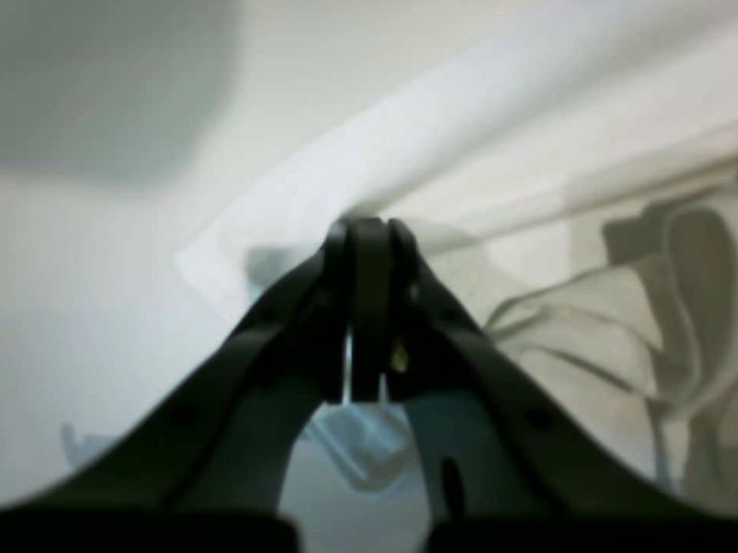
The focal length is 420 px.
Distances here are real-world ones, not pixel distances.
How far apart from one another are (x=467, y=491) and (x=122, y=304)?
0.386 ft

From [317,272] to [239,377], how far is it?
3.5 centimetres

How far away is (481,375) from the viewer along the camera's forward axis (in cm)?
7.2

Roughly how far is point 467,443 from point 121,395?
11.9 cm

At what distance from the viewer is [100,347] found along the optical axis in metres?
0.137

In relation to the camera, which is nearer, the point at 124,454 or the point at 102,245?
the point at 124,454

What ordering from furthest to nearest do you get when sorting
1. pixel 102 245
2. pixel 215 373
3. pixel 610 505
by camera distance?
1. pixel 102 245
2. pixel 215 373
3. pixel 610 505

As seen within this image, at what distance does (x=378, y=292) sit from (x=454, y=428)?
0.033 metres

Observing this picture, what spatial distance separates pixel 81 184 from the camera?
128 millimetres

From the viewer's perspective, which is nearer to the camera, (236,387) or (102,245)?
(236,387)

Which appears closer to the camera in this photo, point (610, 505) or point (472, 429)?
point (610, 505)

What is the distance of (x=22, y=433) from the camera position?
0.143 meters

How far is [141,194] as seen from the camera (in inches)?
5.09

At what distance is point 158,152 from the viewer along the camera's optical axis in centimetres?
12.7

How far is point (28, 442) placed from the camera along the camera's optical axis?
144 mm

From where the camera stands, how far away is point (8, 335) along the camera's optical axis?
5.38 inches

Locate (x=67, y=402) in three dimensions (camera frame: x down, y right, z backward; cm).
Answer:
(4.2, -10.1, -14.0)

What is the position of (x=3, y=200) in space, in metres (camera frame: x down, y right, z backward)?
(-0.023, -0.113, -0.129)

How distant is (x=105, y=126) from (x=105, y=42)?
0.023 meters

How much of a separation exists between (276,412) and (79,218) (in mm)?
98

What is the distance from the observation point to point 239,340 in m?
0.079

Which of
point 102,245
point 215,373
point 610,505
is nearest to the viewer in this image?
point 610,505

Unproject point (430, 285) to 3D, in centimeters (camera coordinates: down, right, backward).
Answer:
(0.2, 1.4, -9.7)
